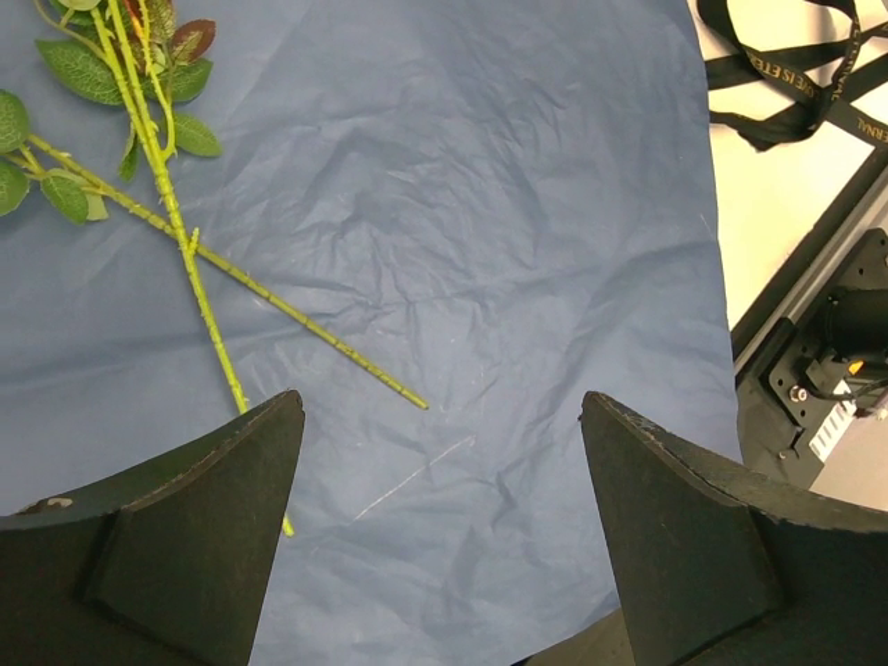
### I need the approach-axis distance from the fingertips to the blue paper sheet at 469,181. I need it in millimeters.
about 237 millimeters

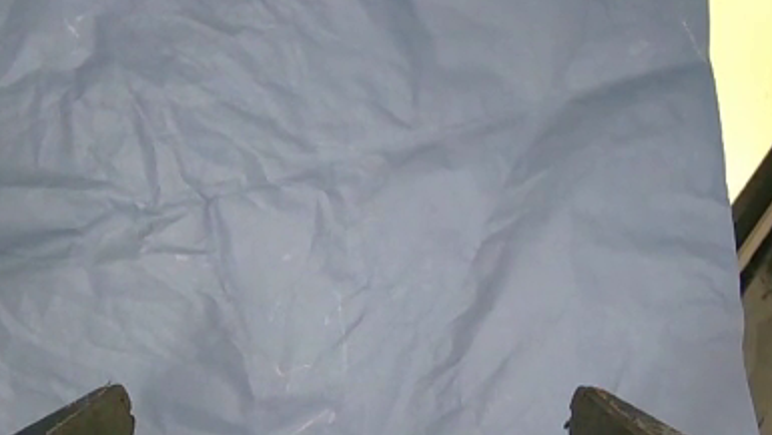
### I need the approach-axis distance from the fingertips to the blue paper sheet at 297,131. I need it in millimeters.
about 181 millimeters

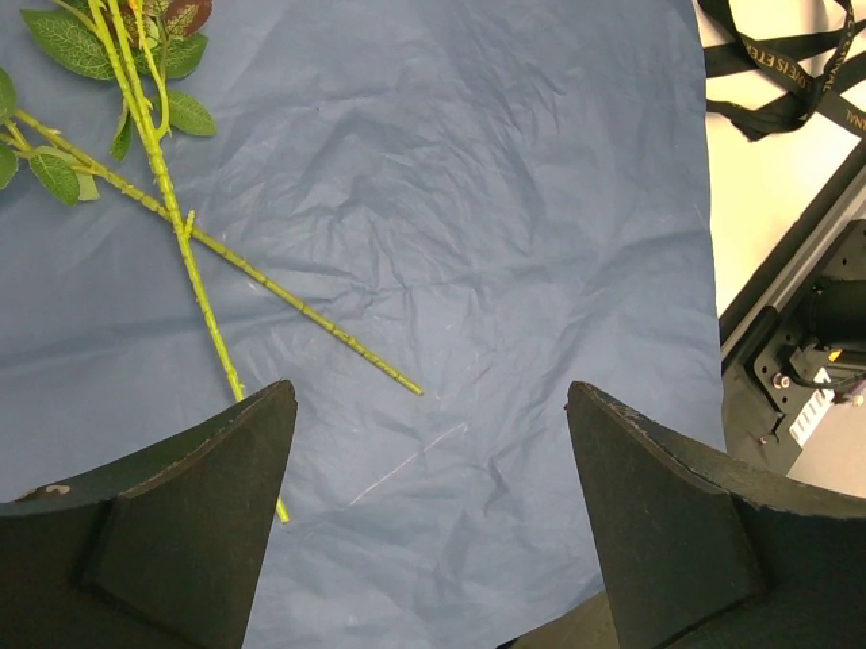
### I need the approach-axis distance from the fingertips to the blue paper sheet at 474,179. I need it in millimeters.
about 227 millimeters

